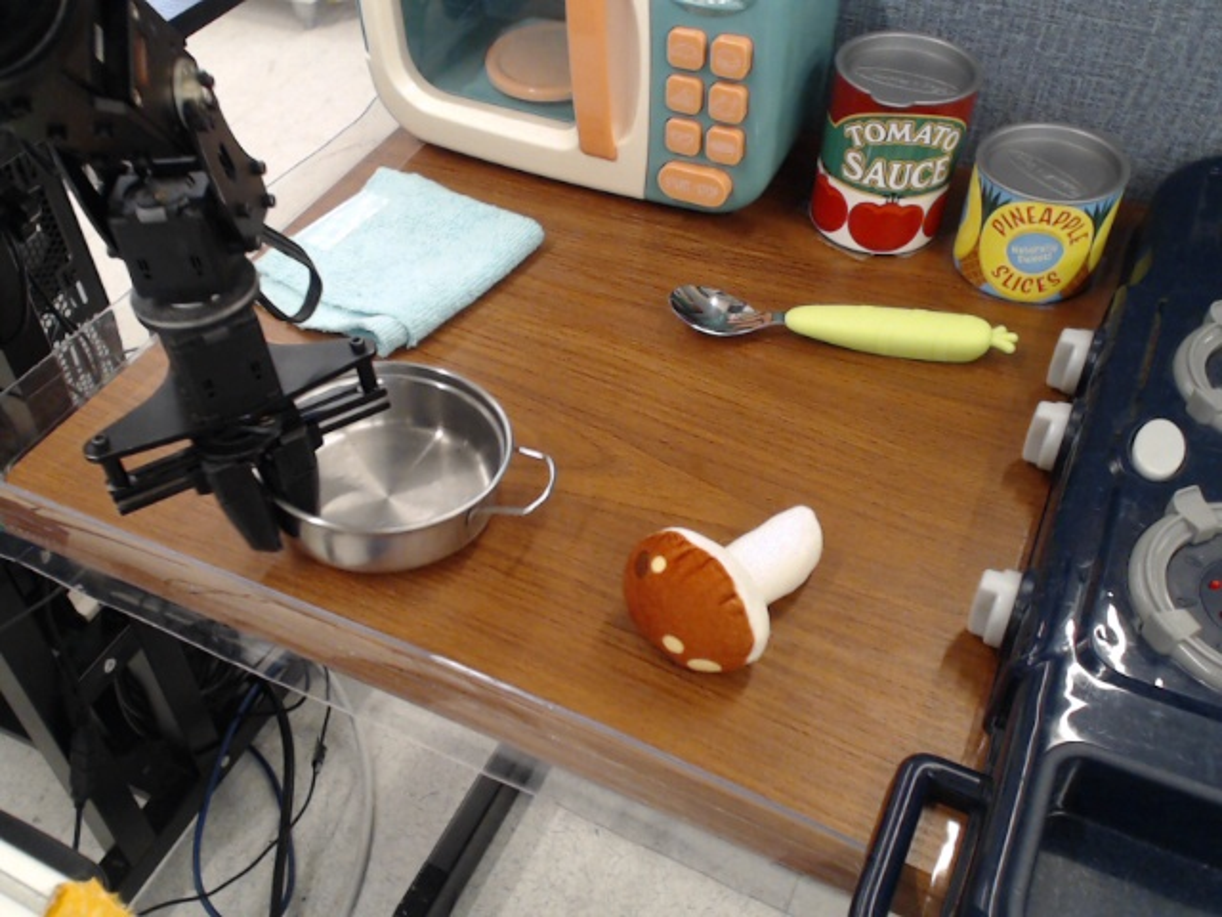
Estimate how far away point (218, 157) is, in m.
0.334
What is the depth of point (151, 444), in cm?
38.7
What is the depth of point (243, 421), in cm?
39.5
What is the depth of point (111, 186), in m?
0.359
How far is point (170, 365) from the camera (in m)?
0.415
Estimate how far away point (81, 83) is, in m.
0.268
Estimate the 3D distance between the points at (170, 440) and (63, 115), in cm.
13.7
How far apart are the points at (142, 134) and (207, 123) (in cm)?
3.1
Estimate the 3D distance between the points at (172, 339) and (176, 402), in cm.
4.1
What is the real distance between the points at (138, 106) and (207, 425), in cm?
12.9
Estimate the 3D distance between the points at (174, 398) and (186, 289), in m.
0.057
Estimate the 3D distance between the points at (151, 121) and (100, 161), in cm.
3.5
